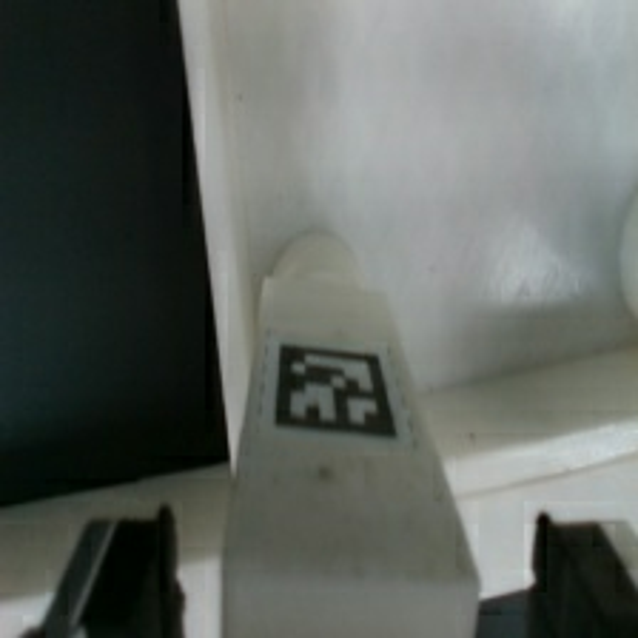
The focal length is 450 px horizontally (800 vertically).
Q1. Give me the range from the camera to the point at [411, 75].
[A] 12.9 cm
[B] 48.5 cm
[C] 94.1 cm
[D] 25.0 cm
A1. A

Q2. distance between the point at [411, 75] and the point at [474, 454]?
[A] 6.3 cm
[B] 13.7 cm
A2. A

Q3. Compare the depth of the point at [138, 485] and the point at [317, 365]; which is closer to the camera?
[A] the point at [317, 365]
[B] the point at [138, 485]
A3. A

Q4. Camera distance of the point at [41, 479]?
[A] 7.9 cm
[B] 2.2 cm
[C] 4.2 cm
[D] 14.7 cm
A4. D

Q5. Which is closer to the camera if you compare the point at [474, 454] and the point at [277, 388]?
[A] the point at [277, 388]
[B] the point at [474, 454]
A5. A

